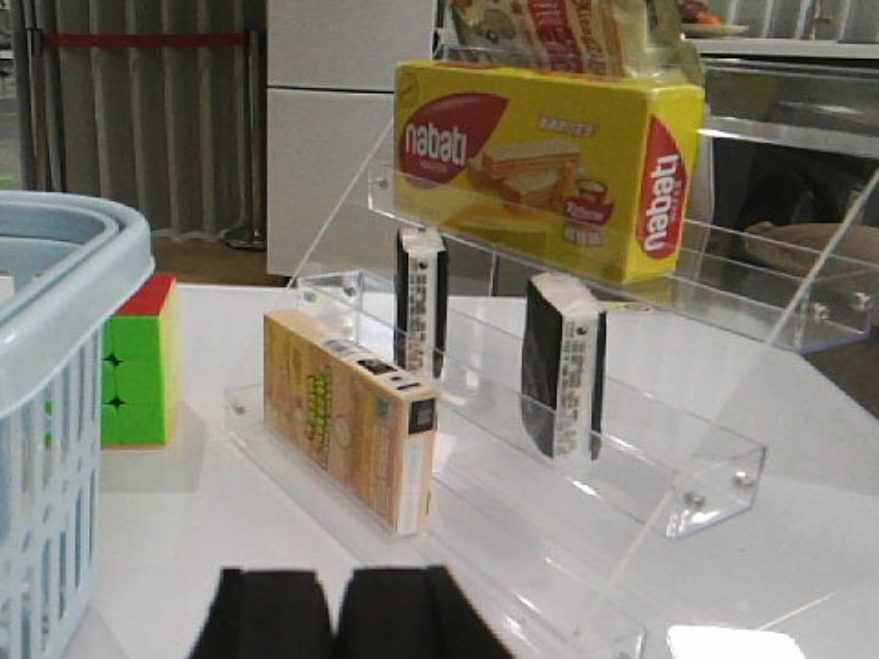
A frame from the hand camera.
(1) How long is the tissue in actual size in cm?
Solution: approx. 8.3cm
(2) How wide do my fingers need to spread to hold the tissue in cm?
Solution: approx. 3.9cm
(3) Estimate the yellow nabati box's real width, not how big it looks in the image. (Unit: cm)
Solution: approx. 9.0cm
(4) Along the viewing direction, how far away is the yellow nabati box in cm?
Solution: approx. 45.9cm
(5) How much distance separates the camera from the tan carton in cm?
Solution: approx. 49.4cm
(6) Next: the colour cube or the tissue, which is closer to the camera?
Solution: the tissue
